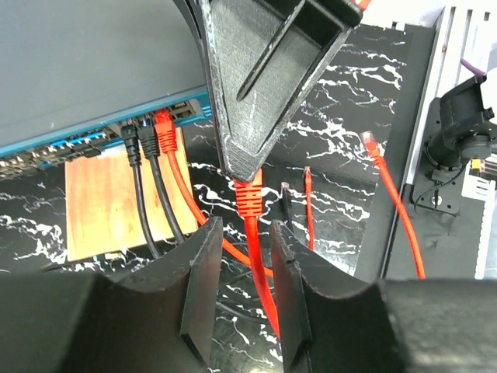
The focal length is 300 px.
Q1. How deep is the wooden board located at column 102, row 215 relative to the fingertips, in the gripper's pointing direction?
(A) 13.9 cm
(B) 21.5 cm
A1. B

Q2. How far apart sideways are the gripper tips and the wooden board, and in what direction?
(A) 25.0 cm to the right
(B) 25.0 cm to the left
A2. B

